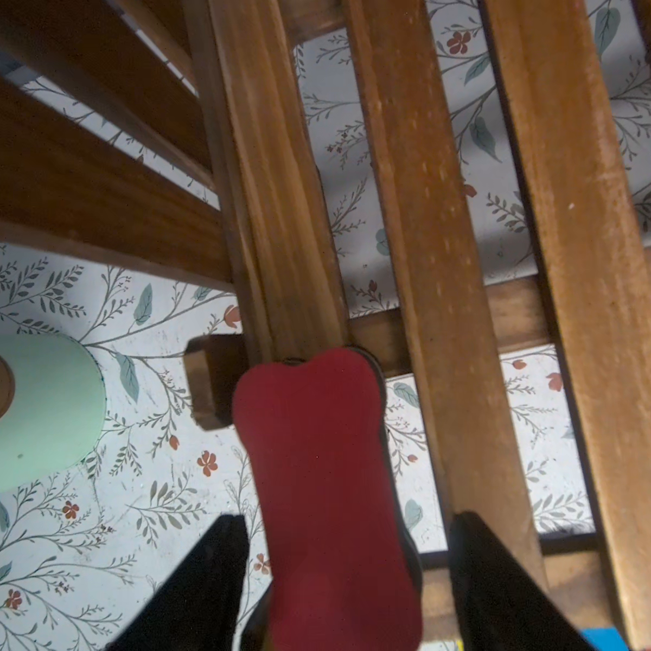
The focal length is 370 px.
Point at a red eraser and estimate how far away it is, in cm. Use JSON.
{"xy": [308, 410], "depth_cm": 8.7}
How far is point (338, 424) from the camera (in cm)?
8.6
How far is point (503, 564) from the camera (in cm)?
7.5
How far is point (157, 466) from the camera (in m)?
0.283
